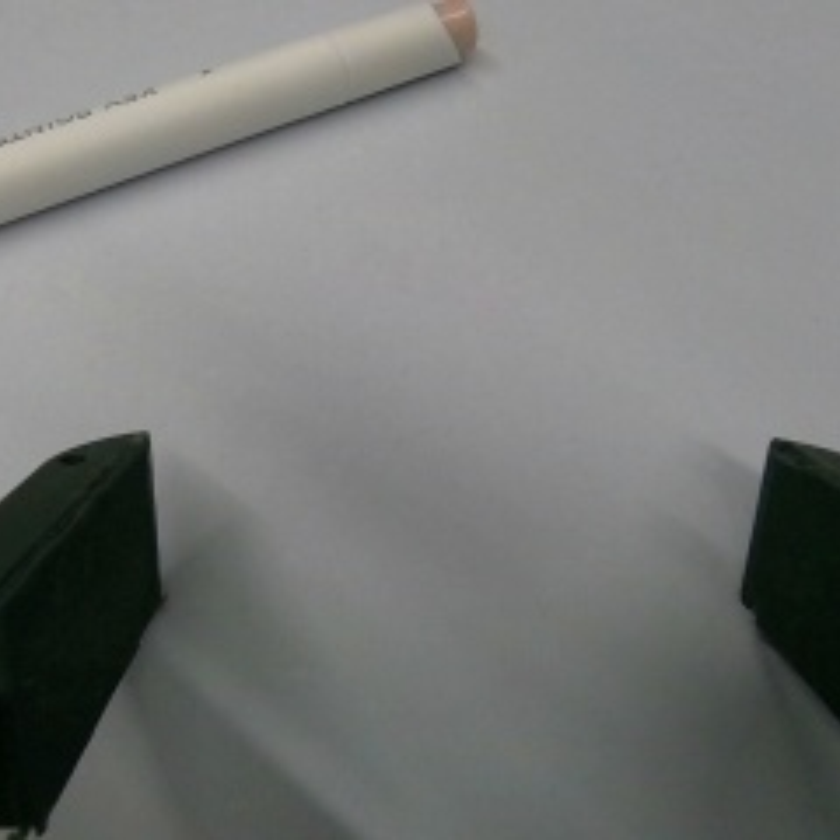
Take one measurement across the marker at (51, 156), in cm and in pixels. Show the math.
Real size ≈ 1.2 cm
Opposite edges: (41, 127), (66, 200)
Size in pixels = √((66 − 41)² + (200 − 127)²) = 77 px
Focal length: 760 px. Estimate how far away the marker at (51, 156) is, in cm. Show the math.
Depth = focal length × real size ÷ size in pixels = 760 × 1.2 ÷ 77 = 11.8 cm
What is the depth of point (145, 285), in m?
0.13
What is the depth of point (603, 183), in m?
0.14
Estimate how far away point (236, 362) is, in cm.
11.9
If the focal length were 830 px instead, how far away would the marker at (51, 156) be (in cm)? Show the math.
Depth = focal length × real size ÷ size in pixels = 830 × 1.2 ÷ 77 = 12.9 cm
